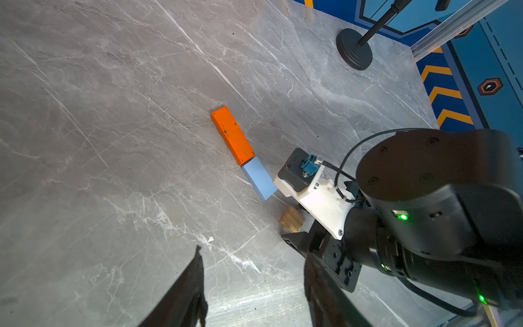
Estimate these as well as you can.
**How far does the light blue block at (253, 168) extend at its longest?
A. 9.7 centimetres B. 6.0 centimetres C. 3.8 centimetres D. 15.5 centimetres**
B

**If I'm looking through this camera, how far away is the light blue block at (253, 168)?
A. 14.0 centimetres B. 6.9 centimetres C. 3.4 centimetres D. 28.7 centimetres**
D

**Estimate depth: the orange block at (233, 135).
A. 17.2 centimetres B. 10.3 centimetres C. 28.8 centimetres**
C

